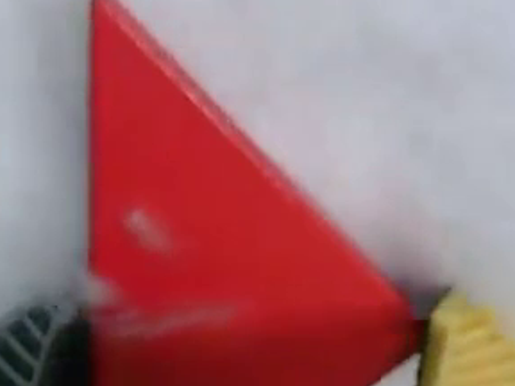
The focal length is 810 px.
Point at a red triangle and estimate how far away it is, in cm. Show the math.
Location: (245, 322)
Edge pixels: (108, 287), (390, 285)
Span in the image = sqrt((390 - 108)**2 + (287 - 285)**2) = 282 px
True span ~ 3.8 cm
Distance from the camera = focal length * true span / span in the image = 810 * 3.8 / 282 = 10.9 cm
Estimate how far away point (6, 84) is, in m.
0.104
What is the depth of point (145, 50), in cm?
10.0
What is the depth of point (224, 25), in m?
0.100
